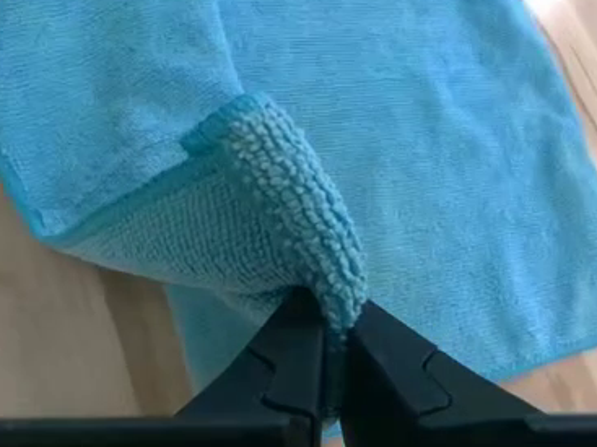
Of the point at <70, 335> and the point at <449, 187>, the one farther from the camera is the point at <449, 187>.
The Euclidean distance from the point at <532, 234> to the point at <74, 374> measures 0.21 m.
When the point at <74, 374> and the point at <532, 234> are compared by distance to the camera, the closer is the point at <74, 374>.
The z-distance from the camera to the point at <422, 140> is 0.26 m.
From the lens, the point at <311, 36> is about 0.26 m away.
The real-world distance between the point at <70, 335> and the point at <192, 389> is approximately 0.05 m.
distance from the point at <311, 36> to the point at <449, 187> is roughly 0.10 m
